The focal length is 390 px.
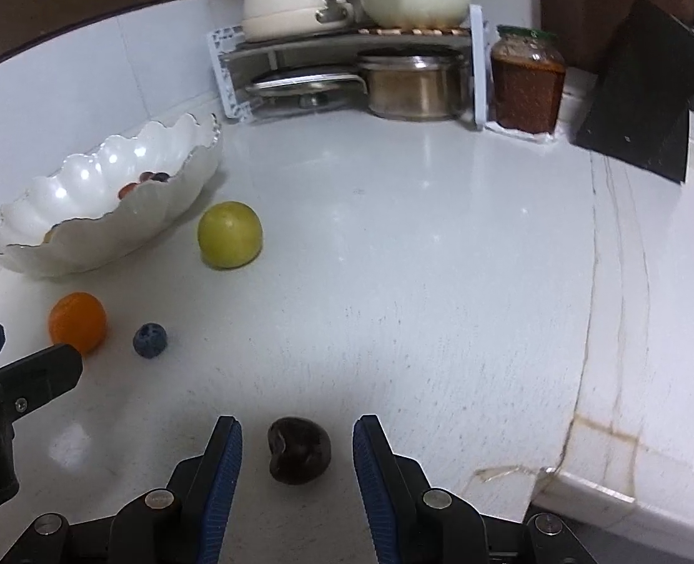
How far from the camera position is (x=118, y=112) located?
458 mm

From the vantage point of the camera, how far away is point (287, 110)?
0.615 meters

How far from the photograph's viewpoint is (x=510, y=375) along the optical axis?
0.606ft

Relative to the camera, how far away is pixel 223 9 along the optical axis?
21.50 inches

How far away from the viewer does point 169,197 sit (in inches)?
11.27

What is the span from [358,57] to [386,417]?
0.487m

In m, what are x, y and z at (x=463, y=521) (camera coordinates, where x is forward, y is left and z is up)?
(0.066, -0.026, -0.048)

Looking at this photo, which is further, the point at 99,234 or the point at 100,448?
the point at 99,234

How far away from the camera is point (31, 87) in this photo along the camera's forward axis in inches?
12.77

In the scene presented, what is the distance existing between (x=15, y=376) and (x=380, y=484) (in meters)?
0.117

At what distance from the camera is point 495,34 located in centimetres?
40.1

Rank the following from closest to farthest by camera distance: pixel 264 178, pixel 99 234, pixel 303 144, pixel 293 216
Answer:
pixel 99 234
pixel 293 216
pixel 264 178
pixel 303 144

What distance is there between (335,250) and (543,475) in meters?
0.200

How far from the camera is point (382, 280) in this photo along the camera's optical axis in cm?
24.9

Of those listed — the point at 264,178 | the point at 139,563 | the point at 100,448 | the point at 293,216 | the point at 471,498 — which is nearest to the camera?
the point at 139,563

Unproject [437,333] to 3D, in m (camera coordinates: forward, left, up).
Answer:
(0.211, -0.051, -0.028)

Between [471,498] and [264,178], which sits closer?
[471,498]

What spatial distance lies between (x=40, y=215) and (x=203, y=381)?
35.9 centimetres

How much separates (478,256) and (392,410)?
13.5cm

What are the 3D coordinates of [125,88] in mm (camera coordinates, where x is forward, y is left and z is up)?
(452, 314, 301)

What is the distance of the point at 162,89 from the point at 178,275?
41.7 centimetres

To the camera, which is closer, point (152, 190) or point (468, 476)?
point (468, 476)

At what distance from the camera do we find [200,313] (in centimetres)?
24.1
